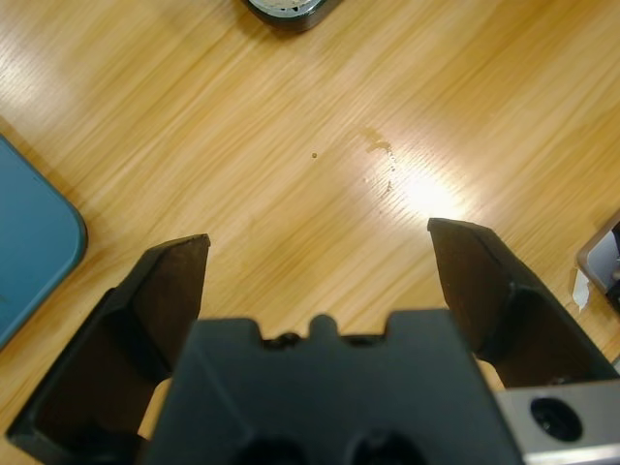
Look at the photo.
1. So is the spot at [125, 163] further from the camera than 0.3 m, would you say? Yes or no?
No.
2. distance camera the spot at [455, 27]
(in metres)
The camera is 0.222 m from the spot at [455, 27].
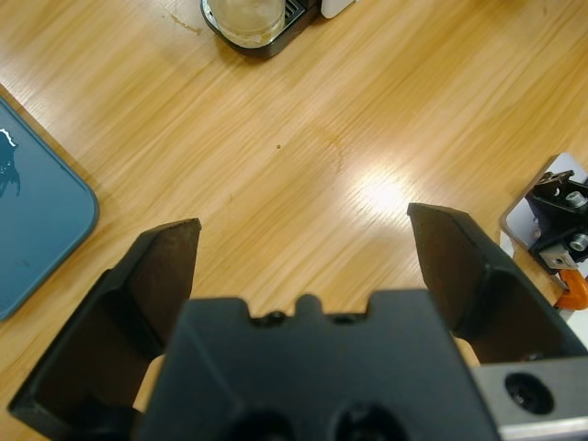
3. So is the spot at [162, 127] further from the camera than 0.4 m, would you say? Yes or no?
No.
4. distance camera the spot at [458, 174]
(in metres)
The camera is 0.286 m from the spot at [458, 174].
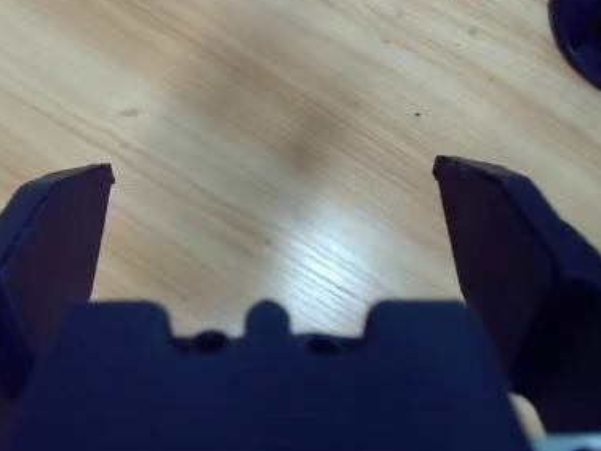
5. So is the spot at [330, 175] further from the camera than 0.2 m, would you say? Yes or no?
Yes.
6. distance camera the spot at [342, 408]
(in metres)
The camera is 0.048 m from the spot at [342, 408].
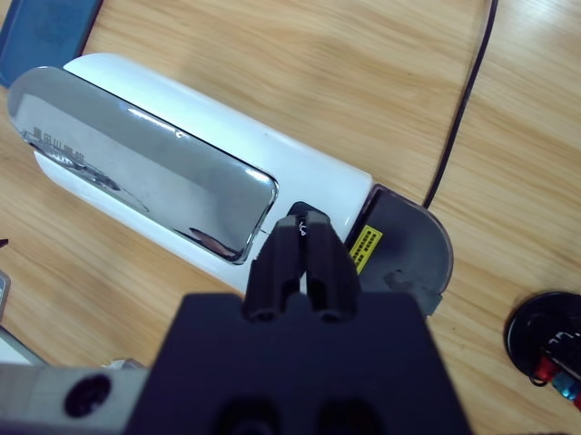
7. So is the spot at [406, 239] further from the camera than 0.071 m, would you say? Yes or no?
Yes.
8. distance camera the spot at [182, 280]
(in metres)
The camera is 0.392 m from the spot at [182, 280].
